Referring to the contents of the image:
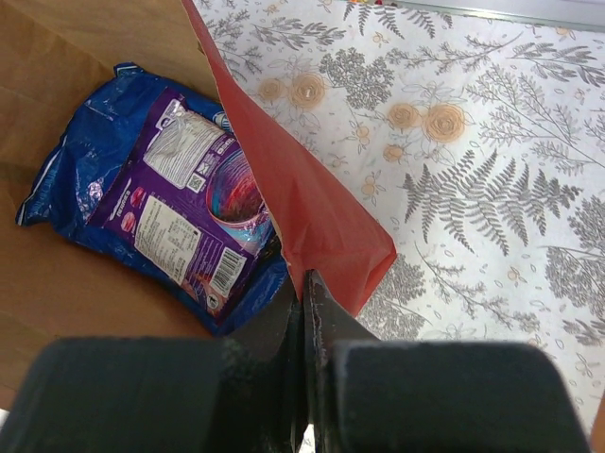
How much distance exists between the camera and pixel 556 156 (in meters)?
0.34

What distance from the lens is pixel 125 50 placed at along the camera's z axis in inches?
10.98

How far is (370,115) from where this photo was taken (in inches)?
15.02

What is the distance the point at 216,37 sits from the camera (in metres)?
0.43

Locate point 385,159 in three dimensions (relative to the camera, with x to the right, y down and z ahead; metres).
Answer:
(0.080, -0.073, 0.374)

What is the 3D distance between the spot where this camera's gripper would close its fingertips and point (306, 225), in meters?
0.02

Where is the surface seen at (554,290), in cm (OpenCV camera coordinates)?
(22.4, 5.4, 33.1)

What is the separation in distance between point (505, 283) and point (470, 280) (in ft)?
0.10

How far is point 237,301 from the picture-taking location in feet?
0.88

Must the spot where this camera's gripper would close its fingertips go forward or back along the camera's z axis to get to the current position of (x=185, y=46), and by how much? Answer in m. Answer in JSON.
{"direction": "forward", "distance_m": 0.092}

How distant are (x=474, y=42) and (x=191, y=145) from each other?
29.5cm

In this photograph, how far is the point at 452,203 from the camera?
35.7cm

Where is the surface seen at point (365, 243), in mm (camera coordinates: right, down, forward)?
(33, 7, 204)

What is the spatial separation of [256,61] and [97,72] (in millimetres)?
168

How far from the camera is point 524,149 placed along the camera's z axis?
0.35 meters

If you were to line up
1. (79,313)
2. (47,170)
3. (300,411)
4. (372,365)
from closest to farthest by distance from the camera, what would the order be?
(372,365) < (300,411) < (79,313) < (47,170)

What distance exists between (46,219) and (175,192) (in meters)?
0.12

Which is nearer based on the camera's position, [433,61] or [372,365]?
[372,365]

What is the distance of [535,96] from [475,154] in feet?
0.25

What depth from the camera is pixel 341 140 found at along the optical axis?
0.39 meters

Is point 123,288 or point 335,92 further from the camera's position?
point 335,92

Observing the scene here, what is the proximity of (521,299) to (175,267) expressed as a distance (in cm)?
30.4

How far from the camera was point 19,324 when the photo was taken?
0.25m

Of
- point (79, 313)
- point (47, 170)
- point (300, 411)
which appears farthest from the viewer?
point (47, 170)

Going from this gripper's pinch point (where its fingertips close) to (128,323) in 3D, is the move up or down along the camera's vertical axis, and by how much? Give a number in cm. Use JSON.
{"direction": "down", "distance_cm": 5.2}

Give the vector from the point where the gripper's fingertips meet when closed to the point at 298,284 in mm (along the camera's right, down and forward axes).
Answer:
(-2, -1, -29)
